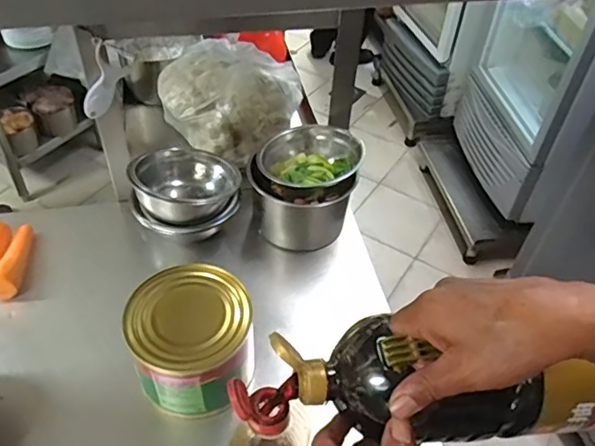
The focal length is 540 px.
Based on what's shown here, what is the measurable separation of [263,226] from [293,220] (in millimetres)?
65

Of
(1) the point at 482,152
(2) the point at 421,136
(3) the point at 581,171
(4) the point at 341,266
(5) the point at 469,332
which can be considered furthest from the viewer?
(2) the point at 421,136

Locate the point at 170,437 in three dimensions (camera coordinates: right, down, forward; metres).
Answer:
(-0.160, 0.270, 0.678)

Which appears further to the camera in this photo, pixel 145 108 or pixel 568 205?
pixel 568 205

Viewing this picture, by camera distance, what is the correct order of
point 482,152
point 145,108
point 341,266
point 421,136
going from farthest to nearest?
point 421,136
point 482,152
point 145,108
point 341,266

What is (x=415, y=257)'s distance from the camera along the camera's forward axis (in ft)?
6.63

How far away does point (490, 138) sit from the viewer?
195.7 centimetres

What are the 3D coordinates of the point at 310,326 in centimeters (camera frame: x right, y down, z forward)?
(2.0, 15.3, 80.3)

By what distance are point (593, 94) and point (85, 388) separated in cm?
127.2

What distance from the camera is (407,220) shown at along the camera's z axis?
7.055ft

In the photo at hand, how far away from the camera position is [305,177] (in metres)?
0.86

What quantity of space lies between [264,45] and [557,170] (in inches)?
35.33

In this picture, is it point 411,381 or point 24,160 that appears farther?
point 24,160

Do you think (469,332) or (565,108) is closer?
(469,332)

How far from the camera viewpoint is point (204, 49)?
3.580 ft

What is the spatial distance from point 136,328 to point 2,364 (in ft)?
0.78

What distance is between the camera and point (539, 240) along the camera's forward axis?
1647 millimetres

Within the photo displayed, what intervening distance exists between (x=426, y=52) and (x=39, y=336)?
1.98m

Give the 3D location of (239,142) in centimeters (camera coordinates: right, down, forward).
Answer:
(-11.1, -15.3, 103.0)

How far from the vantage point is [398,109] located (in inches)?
101.68

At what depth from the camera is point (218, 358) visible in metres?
0.63

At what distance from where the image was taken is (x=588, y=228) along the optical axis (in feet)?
4.79

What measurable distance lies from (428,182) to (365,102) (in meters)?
0.63
